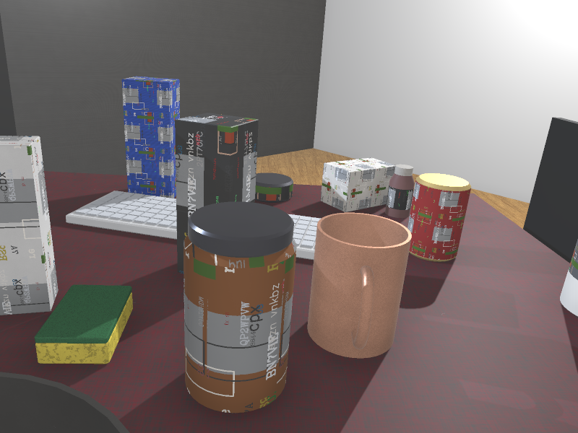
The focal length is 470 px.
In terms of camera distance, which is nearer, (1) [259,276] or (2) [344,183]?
(1) [259,276]

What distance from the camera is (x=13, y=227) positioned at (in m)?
0.43

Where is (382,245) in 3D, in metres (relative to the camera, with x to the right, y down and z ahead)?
(0.096, 0.030, 0.478)

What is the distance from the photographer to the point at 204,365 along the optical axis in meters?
0.35

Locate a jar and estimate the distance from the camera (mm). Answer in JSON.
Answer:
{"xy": [238, 304], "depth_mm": 321}

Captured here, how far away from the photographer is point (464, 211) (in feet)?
2.08

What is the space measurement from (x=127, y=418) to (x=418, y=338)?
0.28 meters

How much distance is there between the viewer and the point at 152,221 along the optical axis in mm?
673

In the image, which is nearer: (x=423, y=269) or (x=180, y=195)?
(x=180, y=195)

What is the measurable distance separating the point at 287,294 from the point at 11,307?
0.983ft

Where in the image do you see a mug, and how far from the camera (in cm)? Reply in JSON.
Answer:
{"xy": [345, 283], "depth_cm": 41.3}

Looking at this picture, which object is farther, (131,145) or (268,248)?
(131,145)

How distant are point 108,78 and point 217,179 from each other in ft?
8.22

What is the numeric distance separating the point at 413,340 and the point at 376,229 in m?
0.12

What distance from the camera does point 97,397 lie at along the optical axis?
0.37 m

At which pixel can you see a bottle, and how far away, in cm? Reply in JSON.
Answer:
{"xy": [400, 192], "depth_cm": 79.6}

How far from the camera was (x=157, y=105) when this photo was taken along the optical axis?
2.468 feet

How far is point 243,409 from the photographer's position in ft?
1.16

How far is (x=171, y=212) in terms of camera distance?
0.72 metres

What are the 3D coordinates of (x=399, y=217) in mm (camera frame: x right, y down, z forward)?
(192, 2, 812)

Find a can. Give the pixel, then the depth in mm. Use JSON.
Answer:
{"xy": [438, 216], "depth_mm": 625}
